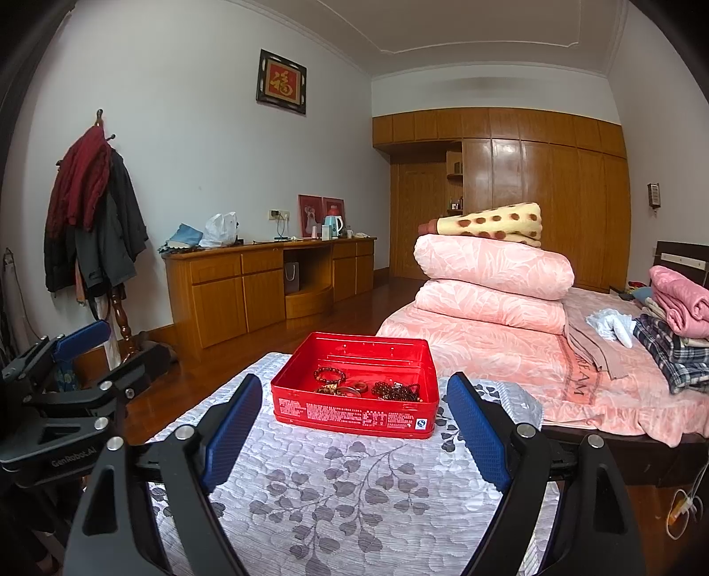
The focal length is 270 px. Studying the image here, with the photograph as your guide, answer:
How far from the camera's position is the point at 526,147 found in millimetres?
2449

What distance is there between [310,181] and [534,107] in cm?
303.2

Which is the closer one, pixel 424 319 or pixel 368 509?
pixel 368 509

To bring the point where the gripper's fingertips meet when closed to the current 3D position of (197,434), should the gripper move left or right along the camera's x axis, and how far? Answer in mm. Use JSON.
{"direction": "left", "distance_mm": 49}

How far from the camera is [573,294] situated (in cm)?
139.9

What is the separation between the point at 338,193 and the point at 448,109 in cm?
195.5

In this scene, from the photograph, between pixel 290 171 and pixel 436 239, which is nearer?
pixel 436 239

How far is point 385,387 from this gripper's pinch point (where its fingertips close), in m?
0.359

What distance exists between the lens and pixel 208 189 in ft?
5.853

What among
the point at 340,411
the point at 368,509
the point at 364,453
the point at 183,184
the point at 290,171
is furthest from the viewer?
the point at 290,171

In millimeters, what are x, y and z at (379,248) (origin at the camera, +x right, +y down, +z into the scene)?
(380, -827, 4142)

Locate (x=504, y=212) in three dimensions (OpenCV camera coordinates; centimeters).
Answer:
(58.5, -34.7, 90.7)

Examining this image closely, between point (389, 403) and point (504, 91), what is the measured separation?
4.029 m

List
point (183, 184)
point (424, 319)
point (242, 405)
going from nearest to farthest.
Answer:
point (242, 405) → point (424, 319) → point (183, 184)

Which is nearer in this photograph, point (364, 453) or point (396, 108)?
point (364, 453)

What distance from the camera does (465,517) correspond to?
0.697ft

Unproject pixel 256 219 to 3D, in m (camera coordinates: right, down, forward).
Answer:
(-0.867, -0.736, 2.237)

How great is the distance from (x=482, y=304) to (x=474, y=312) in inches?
1.72

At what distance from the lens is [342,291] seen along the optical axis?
271.7 centimetres

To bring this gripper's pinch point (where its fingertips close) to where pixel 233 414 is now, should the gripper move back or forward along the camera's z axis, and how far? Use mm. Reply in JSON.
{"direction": "back", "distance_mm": 49}

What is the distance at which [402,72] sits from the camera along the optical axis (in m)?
2.993

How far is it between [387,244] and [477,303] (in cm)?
354.2

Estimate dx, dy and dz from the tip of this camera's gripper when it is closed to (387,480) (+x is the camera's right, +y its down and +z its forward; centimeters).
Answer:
(4.0, 18.4, 15.3)

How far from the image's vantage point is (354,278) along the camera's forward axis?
2862mm

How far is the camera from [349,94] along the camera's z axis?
293.6 centimetres

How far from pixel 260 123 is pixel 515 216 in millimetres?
2282

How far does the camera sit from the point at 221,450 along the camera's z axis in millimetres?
67
